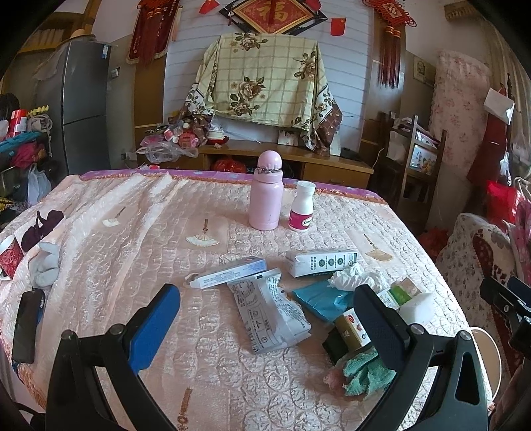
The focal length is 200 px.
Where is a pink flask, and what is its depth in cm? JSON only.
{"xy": [266, 196], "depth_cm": 40.5}
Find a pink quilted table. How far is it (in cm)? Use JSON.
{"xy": [133, 252], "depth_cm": 33.8}
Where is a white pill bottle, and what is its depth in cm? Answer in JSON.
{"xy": [302, 206], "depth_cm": 42.6}
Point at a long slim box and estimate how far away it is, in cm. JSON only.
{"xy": [229, 274], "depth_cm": 28.5}
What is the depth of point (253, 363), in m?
0.206
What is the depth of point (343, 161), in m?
1.409
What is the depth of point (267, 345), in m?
0.215
